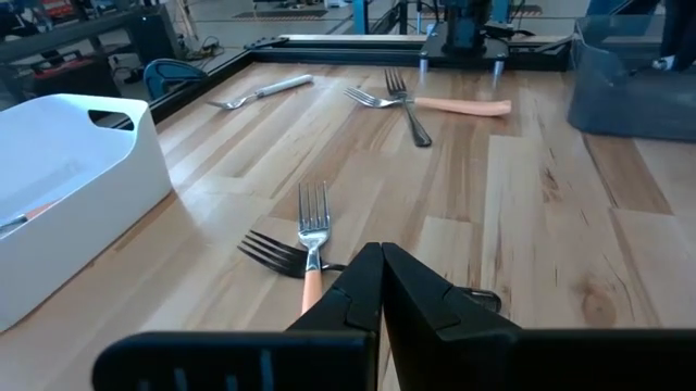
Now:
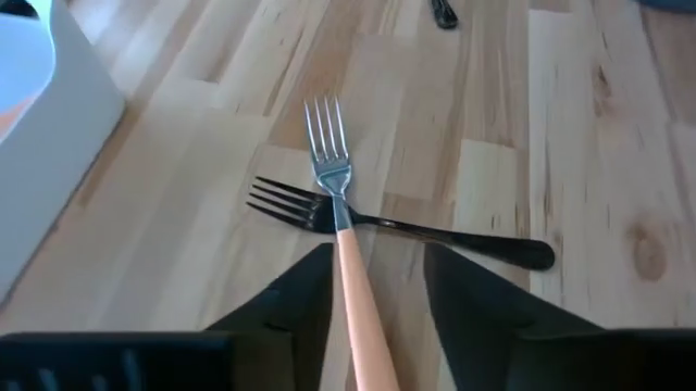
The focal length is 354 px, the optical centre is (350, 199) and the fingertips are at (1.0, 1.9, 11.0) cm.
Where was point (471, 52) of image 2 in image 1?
[440, 160]
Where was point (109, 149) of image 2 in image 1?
[149, 217]
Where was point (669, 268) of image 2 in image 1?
[618, 318]
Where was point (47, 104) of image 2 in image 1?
[118, 172]
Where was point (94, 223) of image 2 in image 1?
[120, 262]
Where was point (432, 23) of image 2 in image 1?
[411, 143]
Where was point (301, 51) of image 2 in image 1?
[309, 159]
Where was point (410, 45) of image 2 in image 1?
[392, 156]
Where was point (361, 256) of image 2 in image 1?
[323, 292]
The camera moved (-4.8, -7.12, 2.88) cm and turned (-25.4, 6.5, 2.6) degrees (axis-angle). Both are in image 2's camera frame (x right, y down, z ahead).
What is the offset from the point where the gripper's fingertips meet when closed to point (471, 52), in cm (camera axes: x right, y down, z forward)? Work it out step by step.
In image 1: (440, 160)
Lens distortion: small
With the camera's turn undone = (440, 160) rotated by (25.4, -6.5, -2.6) degrees = (403, -20)
Shift in y = -20 - 52 = -72 px
Pixels from centre = -20 - 199 = -219 px
Depth = (focal length × move down - pixels from centre × move ahead) / shift = (354 × (-7.12) - (-219) × 2.88) / (-72) = (-2520.48 - (-630.72)) / (-72) = -1889.76 / (-72) = 26.2 cm
Right of the camera = (x - centre x) × depth / focal length = (471 - 350) × 26.2 / 354 = 9.0 cm
Down from the camera = (y - centre y) × depth / focal length = (52 - 199) × 26.2 / 354 = -10.9 cm
Offset = (right, down, depth) - fingertips = (9.0, -10.9, 26.2) - (1.0, 1.9, 11.0) = (8.0, -12.8, 15.2) cm
Between the fingers? no
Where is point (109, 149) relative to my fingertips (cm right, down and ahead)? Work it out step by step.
In image 1: (149, 217)
Lens distortion: small
With the camera's turn undone = (149, 217) rotated by (25.4, -6.5, -2.6) degrees = (70, 59)
Shift in y = 59 - 149 = -90 px
Pixels from centre = 59 - 199 = -140 px
Depth = (focal length × move down - pixels from centre × move ahead) / shift = (354 × (-7.12) - (-140) × 2.88) / (-90) = (-2520.48 - (-403.2)) / (-90) = -2117.28 / (-90) = 23.5 cm
Right of the camera ≈ -16.2 cm
Down from the camera ≈ -3.4 cm
Offset = (right, down, depth) - fingertips = (-16.2, -3.4, 23.5) - (1.0, 1.9, 11.0) = (-17.2, -5.3, 12.5) cm
Between the fingers? no
